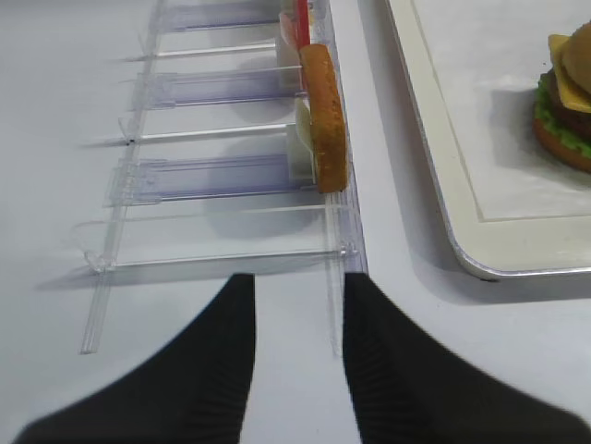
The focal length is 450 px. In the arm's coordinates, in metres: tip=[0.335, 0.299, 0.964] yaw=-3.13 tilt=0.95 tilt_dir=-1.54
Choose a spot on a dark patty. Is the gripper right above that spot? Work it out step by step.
Dark patty: at (575, 120)
Where the gripper would land: (303, 417)
Error right in the picture ≈ 0.212 m
Error up in the picture ≈ 0.199 m
Picture right, in the arm's axes = (cos(yaw), sin(yaw)) = (cos(-3.13), sin(-3.13)) = (-1.000, -0.012)
Picture up, in the arm's axes = (-sin(yaw), cos(yaw)) = (0.012, -1.000)
Move = error right × picture right + error up × picture up = 0.212 × (-1.000, -0.012) + 0.199 × (0.012, -1.000) = (-0.210, -0.202) m
Goal = tip + move = (0.335, 0.299) + (-0.210, -0.202) = (0.125, 0.097) m
Length of the move = √((-0.210)² + (-0.202)²) = 0.291 m
Lined up (within 0.02 m)? 0.291 ≥ 0.02, so no
